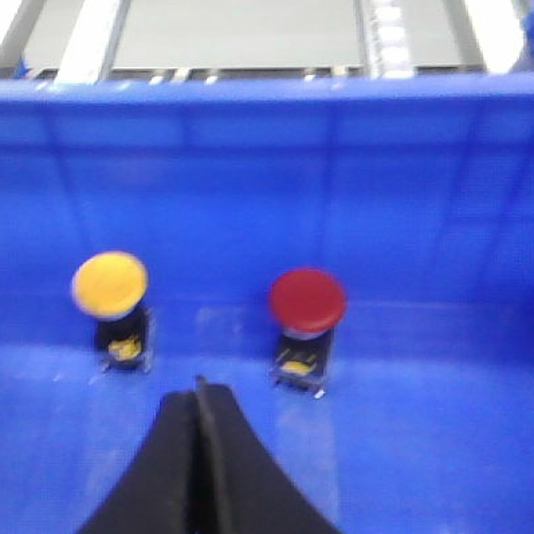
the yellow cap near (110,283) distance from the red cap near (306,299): 4.0 inches
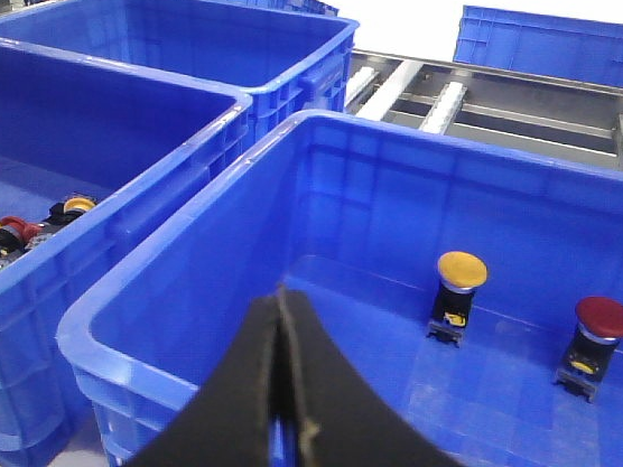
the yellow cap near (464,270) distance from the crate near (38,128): 20.0 inches
